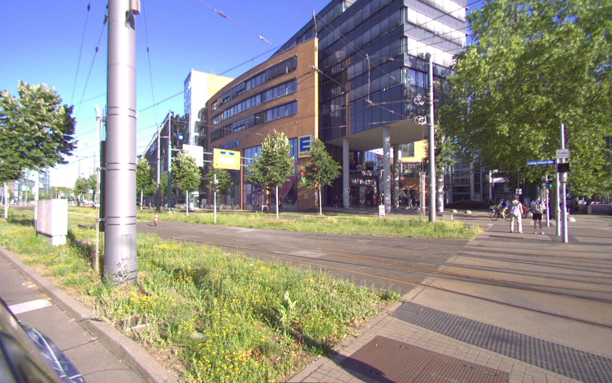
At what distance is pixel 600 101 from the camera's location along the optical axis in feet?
86.6

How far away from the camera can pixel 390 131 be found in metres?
38.9

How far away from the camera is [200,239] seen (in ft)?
45.3

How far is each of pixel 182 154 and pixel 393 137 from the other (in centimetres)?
2663

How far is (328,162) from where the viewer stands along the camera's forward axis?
110 feet

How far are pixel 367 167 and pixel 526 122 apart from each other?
79.3 feet

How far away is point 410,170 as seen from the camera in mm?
71424

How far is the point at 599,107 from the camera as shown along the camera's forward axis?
24915 millimetres

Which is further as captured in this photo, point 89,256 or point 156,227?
point 156,227

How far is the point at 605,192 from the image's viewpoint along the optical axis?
2609 centimetres

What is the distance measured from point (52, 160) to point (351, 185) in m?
37.9

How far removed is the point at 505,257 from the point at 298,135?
37683 mm

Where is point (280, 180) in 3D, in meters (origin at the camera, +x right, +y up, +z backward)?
(-1.43, 0.71, -22.50)

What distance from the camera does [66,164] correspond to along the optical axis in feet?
43.6

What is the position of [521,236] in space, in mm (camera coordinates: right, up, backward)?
(9764, -1982, -14104)

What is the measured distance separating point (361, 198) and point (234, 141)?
84.7 feet

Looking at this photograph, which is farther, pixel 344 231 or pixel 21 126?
pixel 344 231

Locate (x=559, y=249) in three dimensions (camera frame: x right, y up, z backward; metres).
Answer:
(8.71, -1.94, -10.73)

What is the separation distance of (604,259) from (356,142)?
38162mm

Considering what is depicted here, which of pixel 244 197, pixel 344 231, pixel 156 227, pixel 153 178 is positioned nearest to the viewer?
pixel 344 231

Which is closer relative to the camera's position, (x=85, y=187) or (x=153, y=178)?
(x=153, y=178)

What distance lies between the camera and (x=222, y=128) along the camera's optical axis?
6275 cm

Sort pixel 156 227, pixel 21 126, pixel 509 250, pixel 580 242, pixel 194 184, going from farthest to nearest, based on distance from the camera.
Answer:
1. pixel 194 184
2. pixel 156 227
3. pixel 580 242
4. pixel 21 126
5. pixel 509 250
